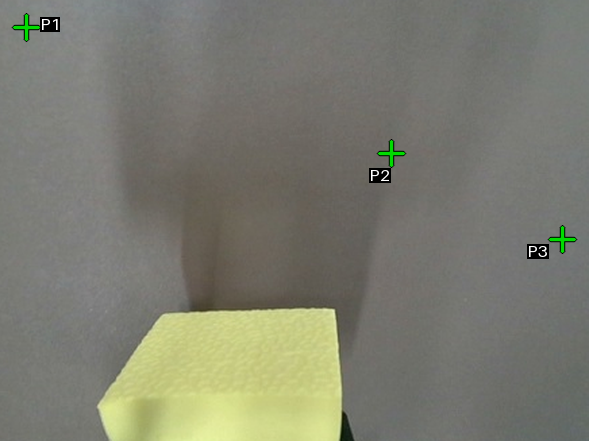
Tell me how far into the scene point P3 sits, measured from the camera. roughly 21.9 centimetres
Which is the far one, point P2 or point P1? point P2
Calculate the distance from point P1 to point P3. roughly 21.5 centimetres
